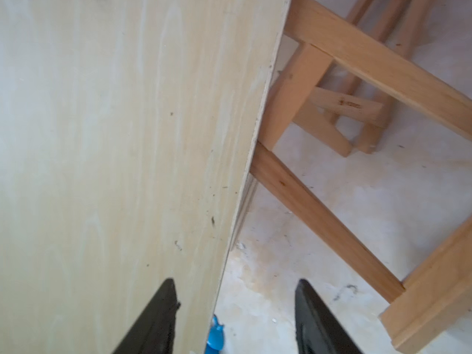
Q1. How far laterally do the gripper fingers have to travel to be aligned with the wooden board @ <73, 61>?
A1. left: 7.5 centimeters

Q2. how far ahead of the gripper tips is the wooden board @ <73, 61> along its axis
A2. around 6.0 centimeters

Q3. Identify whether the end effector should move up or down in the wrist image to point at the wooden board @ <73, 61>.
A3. up

